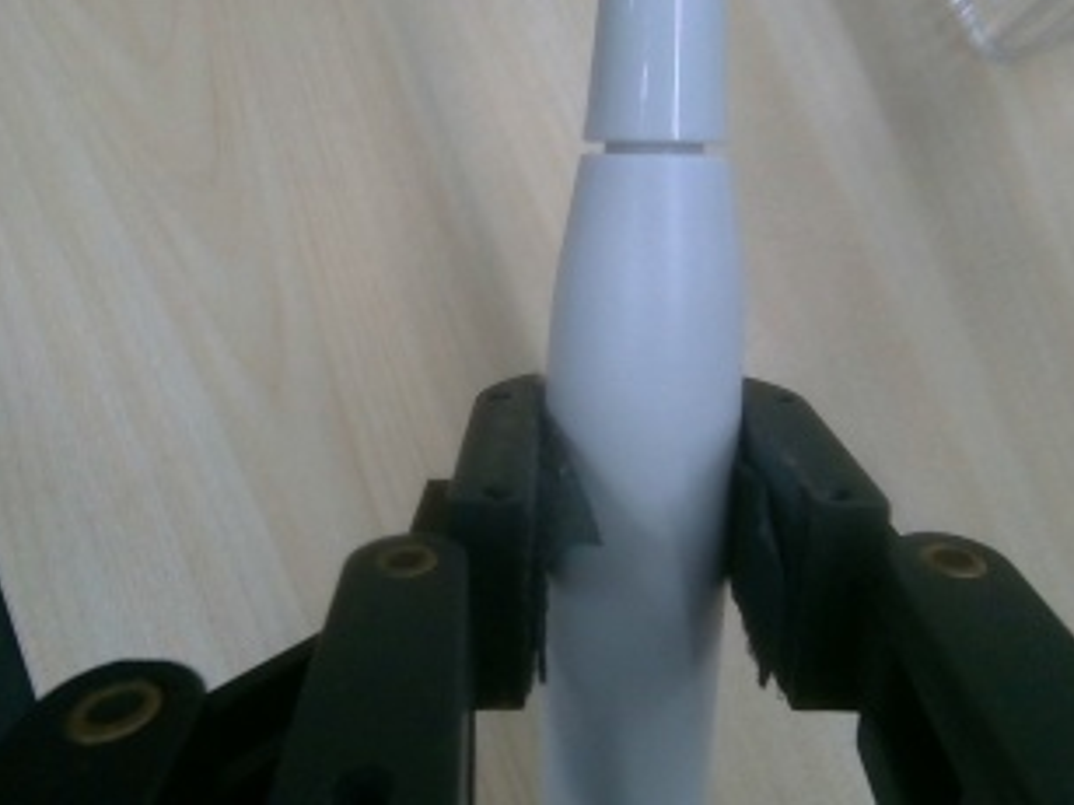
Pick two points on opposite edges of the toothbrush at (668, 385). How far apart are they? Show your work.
True span ~ 2.3 cm
Opposite edges: (547, 384), (739, 386)
Span in pixels = sqrt((739 - 547)**2 + (386 - 384)**2) = 192 px
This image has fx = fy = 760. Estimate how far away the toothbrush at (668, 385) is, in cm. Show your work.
Distance from the camera = focal length * true span / span in pixels = 760 * 2.3 / 192 = 9.1 cm
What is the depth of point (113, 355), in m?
0.156
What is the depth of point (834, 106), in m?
0.170
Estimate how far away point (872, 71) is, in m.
0.171
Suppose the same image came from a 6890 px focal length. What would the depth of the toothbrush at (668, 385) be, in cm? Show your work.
Distance from the camera = focal length * true span / span in pixels = 6890 * 2.3 / 192 = 82.5 cm
